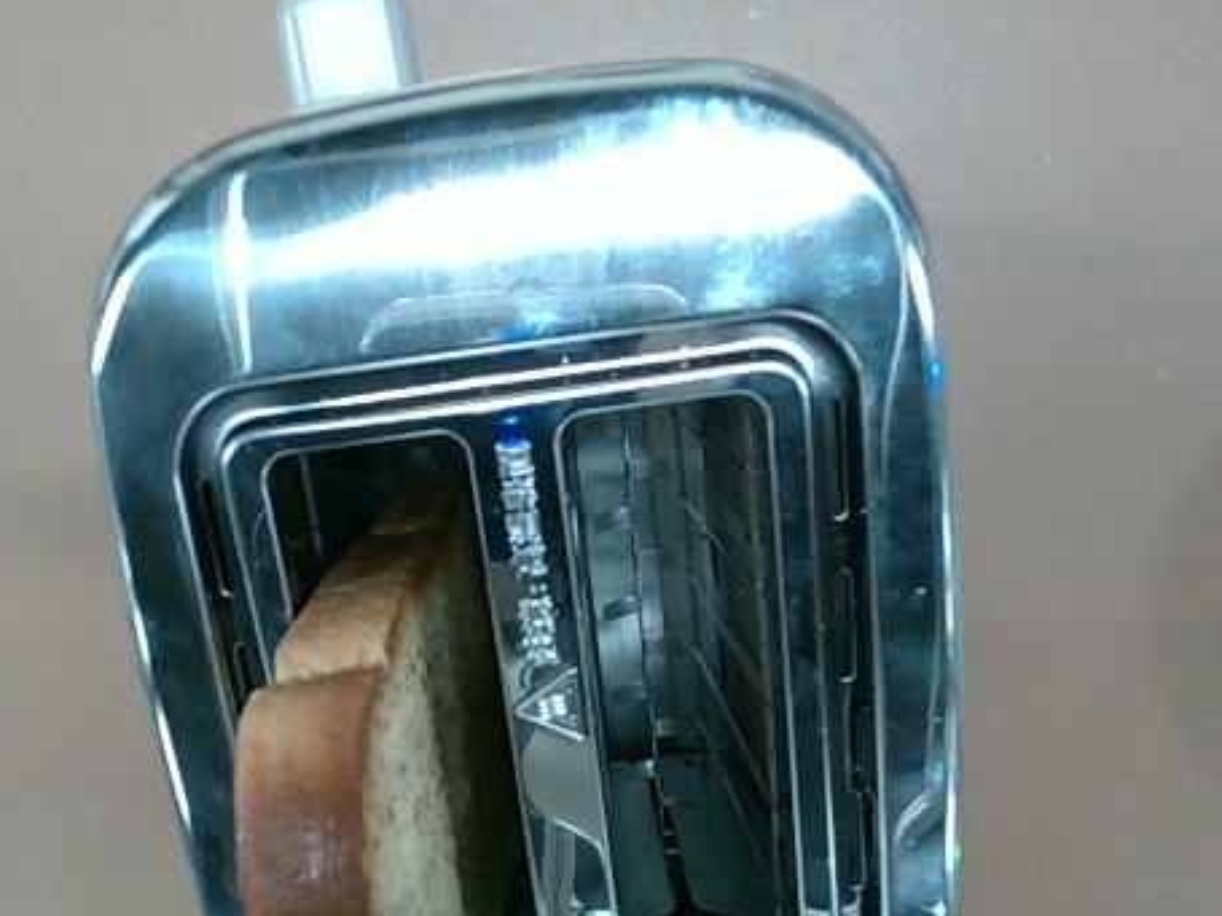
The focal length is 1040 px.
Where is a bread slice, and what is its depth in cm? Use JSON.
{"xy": [374, 785], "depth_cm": 16.1}
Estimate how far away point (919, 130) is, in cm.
33.1
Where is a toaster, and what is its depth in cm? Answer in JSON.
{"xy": [619, 302], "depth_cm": 17.0}
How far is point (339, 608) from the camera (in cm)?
18.6
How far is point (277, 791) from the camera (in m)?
0.152
